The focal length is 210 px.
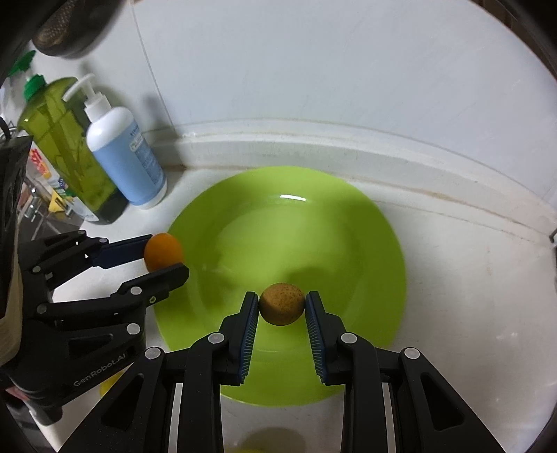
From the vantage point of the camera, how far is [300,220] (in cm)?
20.2

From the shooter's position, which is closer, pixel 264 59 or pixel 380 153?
pixel 264 59

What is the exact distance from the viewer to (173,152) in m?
0.248

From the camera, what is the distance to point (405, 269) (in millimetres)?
156

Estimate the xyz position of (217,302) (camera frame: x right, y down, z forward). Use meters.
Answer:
(-0.054, 0.053, 0.170)

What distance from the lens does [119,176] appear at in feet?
0.583

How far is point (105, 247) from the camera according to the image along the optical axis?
0.116 meters

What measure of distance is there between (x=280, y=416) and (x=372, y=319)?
105 millimetres

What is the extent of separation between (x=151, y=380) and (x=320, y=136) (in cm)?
23.7

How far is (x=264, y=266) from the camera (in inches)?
7.26

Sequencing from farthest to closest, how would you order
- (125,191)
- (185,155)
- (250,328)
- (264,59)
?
(185,155), (125,191), (264,59), (250,328)

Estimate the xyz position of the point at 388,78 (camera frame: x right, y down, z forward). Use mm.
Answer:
(96, -145, 134)

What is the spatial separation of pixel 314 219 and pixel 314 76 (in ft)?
0.453

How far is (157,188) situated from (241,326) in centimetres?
21.5

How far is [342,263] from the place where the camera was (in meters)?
0.179

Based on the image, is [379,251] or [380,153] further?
[380,153]

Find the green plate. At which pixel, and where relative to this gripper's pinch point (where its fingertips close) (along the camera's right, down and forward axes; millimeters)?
(285, 244), offset (3, -32, 64)

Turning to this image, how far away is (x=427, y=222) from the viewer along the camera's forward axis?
0.200 metres
